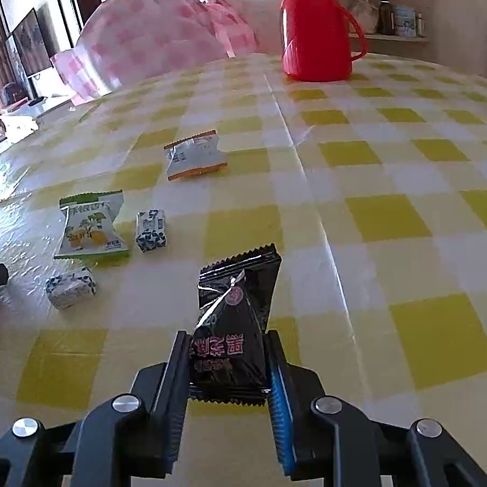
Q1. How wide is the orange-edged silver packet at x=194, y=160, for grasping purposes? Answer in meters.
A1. Best guess: 0.053 meters.

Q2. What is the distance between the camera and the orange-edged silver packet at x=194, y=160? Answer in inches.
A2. 12.3 inches, roughly.

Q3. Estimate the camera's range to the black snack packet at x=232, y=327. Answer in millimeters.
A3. 111 millimeters from the camera.

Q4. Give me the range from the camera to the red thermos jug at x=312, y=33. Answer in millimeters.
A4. Looks like 475 millimeters.

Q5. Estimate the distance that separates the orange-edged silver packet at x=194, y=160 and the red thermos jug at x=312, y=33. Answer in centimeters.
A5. Around 39.2 centimeters, point to point.

